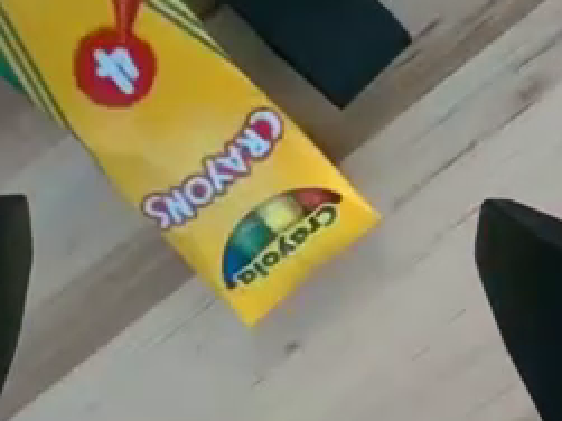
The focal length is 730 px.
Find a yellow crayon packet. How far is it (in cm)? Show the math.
Position in the image: (157, 115)
Opposite edges: (85, 147), (212, 38)
Apparent span = √((212 - 85)² + (147 - 38)²) = 167 px
True span ≈ 3.2 cm
Depth = focal length × true span / apparent span = 730 × 3.2 / 167 = 14.0 cm
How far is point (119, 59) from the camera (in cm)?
13.4
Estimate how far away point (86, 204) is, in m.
0.160
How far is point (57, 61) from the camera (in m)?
0.133
